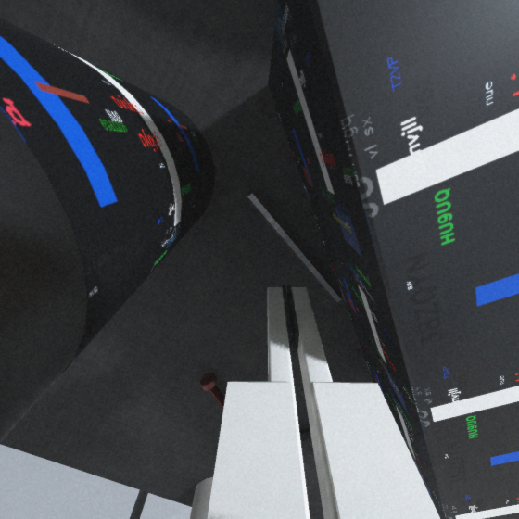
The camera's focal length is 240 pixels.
The approach-axis offset between the TCP and the bolt is 1.6 cm.
Aligning the TCP with the bolt requires a shift to the left.
The distance separating the spot at pixel x=241, y=373 from the fingertips is 9.7 cm.
Measured from the camera, the spot at pixel x=183, y=502 is 25.5 cm away.
Lining the jaws up with the spot at pixel x=183, y=502 requires a translation of 9.3 cm to the left and 27.7 cm down.
The side of the gripper that the spot at pixel x=138, y=30 is on is the left.
Ignoring sideways offset, the spot at pixel x=138, y=30 is ahead of the fingertips along the approach axis by 3.4 cm.
